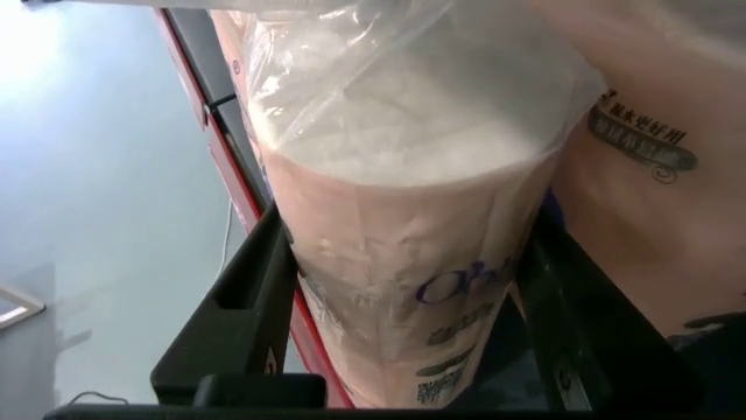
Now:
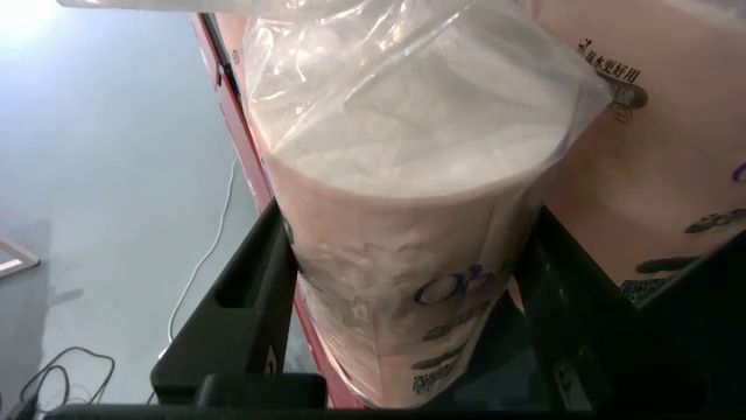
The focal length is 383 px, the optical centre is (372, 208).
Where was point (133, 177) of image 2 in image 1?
[132, 212]
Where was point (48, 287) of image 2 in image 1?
[56, 332]
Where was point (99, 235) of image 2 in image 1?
[103, 273]
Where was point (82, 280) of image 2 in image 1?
[89, 322]
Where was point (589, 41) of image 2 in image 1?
[613, 92]
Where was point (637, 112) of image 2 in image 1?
[683, 174]
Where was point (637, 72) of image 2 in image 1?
[681, 134]
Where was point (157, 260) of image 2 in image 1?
[163, 294]
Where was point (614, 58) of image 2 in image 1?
[649, 115]
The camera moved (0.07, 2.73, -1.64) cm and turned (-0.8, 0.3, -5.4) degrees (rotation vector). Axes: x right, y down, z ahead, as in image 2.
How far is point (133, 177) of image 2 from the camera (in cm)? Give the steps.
In image 1: (132, 212)
Lens distortion: small
Corrected for the turn = (132, 212) rotated by (0.8, -0.3, 5.4) degrees = (130, 184)
Disparity in y = 184 - 177 = 7 px, too small to triangulate
Depth ~ 152.4 cm
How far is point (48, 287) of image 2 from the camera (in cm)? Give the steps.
In image 1: (56, 332)
Lens distortion: small
Corrected for the turn = (56, 332) rotated by (0.8, -0.3, 5.4) degrees = (44, 296)
Disparity in y = 296 - 287 = 9 px, too small to triangulate
Depth ~ 129.4 cm
